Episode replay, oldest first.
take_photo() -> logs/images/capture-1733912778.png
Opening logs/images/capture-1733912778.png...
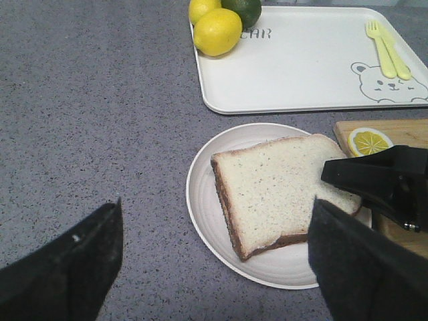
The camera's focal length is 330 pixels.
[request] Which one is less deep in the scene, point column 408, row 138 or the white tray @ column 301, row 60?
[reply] point column 408, row 138
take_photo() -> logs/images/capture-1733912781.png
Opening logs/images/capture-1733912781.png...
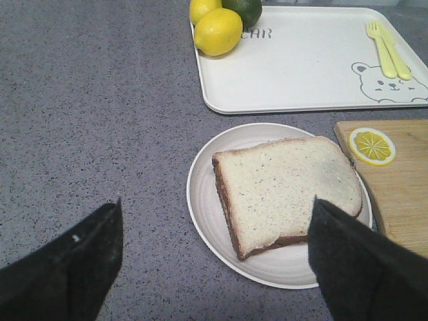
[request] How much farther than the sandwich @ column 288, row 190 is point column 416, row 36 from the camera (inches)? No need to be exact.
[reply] 12
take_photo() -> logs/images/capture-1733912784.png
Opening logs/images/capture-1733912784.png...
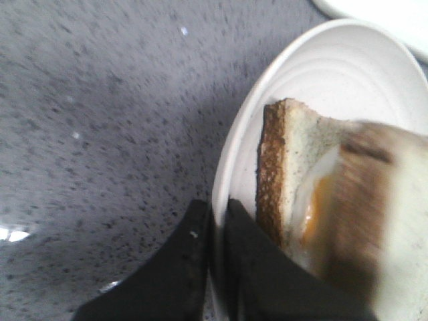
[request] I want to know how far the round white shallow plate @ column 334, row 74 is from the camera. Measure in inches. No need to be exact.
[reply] 7
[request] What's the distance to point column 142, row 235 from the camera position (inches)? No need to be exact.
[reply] 7
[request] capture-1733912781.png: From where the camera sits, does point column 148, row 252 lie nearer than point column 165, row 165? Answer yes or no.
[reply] yes
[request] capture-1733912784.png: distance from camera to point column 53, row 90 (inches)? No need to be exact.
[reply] 6
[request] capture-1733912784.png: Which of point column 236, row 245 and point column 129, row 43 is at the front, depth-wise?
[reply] point column 236, row 245
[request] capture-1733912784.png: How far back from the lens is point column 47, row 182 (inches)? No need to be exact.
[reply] 6
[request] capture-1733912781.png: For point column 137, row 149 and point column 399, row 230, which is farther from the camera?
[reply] point column 137, row 149
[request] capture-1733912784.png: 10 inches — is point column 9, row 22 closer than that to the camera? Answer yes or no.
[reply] yes
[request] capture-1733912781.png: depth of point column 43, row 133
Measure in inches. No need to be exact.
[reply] 16
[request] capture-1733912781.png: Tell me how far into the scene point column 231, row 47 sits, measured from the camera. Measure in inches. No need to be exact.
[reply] 20
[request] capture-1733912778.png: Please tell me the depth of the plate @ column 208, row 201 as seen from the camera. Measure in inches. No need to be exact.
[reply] 14
